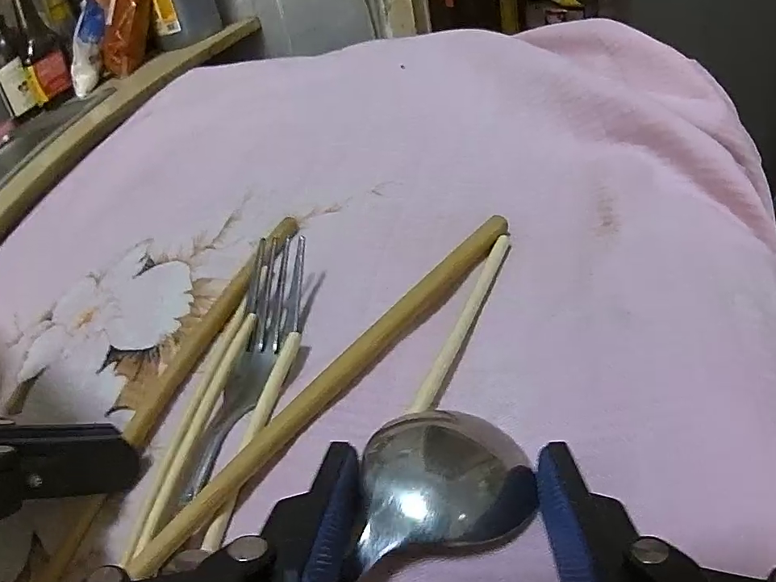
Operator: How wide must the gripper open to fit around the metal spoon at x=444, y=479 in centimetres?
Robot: about 4.0 cm
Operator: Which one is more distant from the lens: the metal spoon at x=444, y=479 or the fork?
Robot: the fork
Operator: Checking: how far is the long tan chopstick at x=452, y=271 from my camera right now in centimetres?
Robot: about 17.3 cm
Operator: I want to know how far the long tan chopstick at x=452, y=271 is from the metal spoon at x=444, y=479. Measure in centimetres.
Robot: about 8.4 cm
